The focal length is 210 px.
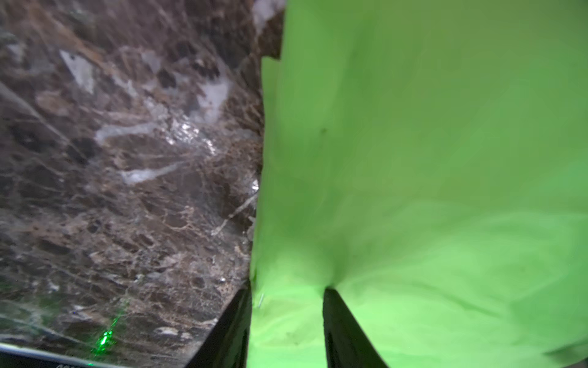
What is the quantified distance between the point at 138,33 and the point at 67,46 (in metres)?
0.022

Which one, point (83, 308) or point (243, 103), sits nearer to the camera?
point (243, 103)

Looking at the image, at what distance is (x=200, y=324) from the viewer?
0.505 feet

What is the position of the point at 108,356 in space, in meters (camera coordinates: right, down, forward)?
(-0.151, 0.137, 0.172)

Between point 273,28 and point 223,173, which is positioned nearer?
point 273,28

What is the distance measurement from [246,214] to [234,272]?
4.4 centimetres

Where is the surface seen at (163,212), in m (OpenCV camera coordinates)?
(-0.058, 0.013, 0.096)

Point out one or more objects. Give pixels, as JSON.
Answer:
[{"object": "green raincoat", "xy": [413, 159]}]

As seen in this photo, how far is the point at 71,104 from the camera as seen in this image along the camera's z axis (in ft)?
0.226

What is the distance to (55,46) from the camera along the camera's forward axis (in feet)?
0.199

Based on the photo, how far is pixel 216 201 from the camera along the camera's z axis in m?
0.095

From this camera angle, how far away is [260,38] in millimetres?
63

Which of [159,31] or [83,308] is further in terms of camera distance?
[83,308]

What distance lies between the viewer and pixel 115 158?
0.263ft

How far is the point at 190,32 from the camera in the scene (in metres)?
0.061

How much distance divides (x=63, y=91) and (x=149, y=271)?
91mm

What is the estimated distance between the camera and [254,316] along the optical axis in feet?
0.419
